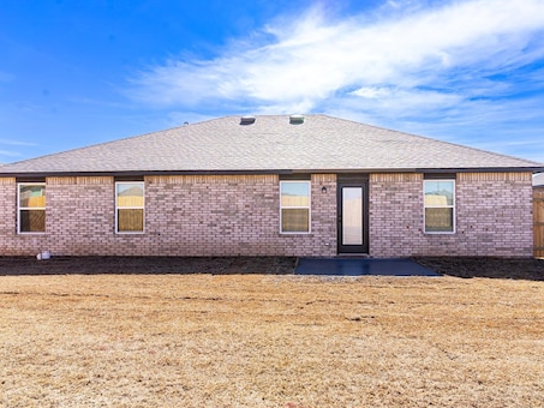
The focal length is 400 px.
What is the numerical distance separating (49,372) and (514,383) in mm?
4557

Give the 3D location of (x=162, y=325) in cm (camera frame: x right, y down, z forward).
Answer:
(-157, 175, 573)

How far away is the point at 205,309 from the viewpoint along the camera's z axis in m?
6.75

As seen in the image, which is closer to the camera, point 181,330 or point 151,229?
point 181,330

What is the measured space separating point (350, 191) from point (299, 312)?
23.7 ft

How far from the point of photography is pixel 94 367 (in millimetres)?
4170

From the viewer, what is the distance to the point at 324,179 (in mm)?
12938

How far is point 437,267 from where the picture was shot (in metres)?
11.0

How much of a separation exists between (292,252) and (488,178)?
6.65 m

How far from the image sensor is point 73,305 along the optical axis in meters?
7.02

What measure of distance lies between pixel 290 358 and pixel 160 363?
1.41 meters

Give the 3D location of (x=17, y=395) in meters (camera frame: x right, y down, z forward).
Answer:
(-2.26, 1.70, 3.55)

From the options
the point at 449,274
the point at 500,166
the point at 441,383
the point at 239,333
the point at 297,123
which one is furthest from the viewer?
the point at 297,123

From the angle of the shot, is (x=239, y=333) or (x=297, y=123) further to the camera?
(x=297, y=123)

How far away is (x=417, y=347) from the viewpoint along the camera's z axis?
15.6 ft

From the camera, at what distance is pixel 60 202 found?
13699 mm

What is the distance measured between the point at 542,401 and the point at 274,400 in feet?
7.56

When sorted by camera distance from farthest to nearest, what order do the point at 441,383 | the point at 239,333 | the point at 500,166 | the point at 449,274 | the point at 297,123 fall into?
the point at 297,123 > the point at 500,166 > the point at 449,274 > the point at 239,333 > the point at 441,383

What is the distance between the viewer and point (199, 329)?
554 centimetres

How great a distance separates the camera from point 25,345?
489cm

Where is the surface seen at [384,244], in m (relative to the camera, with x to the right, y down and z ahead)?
(3.65, 1.30, 12.80)

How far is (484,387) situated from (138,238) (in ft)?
38.5

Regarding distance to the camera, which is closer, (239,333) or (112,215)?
(239,333)
